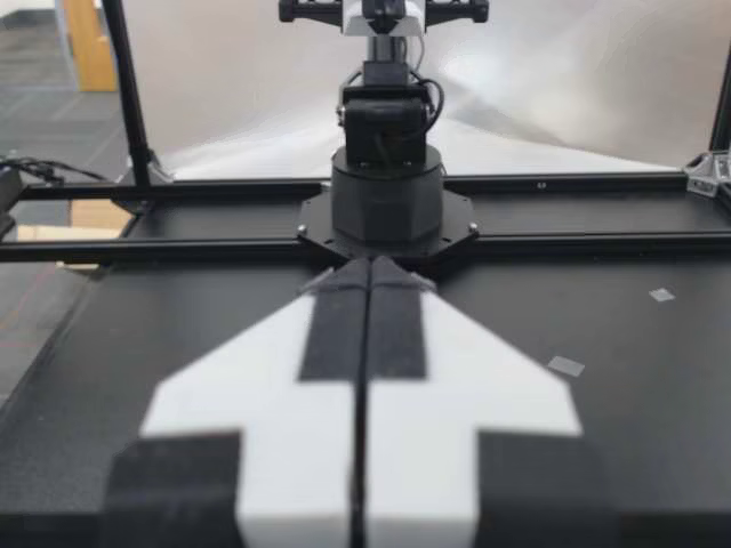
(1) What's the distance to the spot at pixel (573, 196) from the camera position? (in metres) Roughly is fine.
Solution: 0.96 m.
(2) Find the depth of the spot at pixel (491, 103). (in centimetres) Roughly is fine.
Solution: 106 cm.
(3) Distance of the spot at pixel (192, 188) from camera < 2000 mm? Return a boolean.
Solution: True
